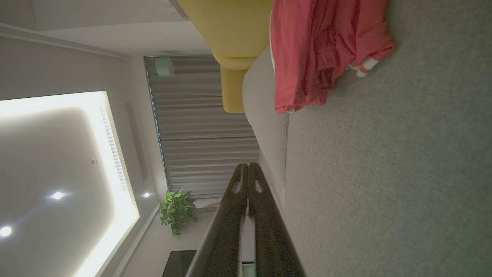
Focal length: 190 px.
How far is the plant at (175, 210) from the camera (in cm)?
336.2
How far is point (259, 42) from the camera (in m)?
0.90
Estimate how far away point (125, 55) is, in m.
3.07
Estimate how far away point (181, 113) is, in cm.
370.9
